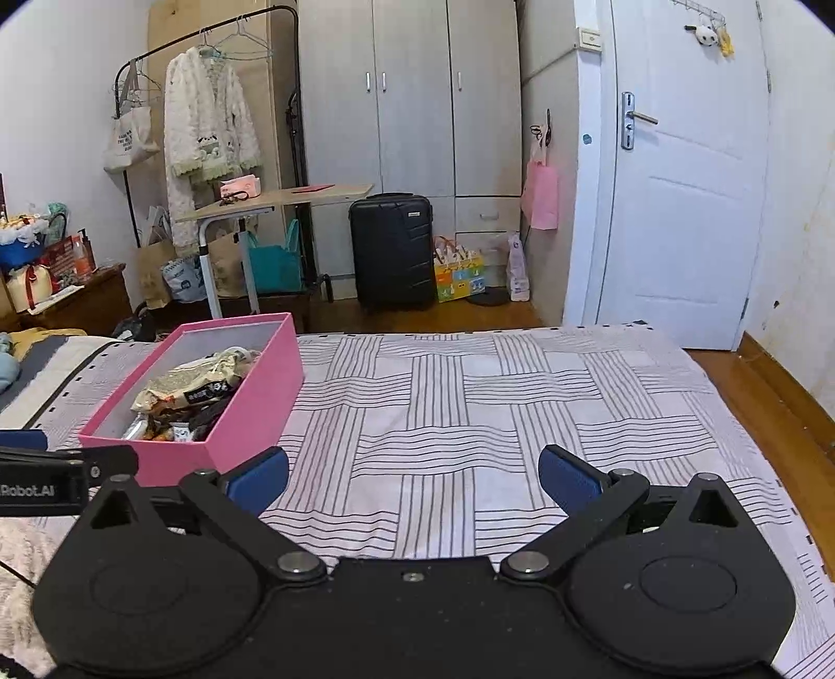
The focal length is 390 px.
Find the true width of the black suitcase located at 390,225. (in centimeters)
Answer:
About 35.9 centimeters.
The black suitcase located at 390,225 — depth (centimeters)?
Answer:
About 162.7 centimeters.
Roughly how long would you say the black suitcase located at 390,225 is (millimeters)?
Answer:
About 538 millimeters.
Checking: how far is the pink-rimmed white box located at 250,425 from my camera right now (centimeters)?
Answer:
About 39.9 centimeters.
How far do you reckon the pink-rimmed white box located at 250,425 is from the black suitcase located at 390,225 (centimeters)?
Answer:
About 140.1 centimeters.
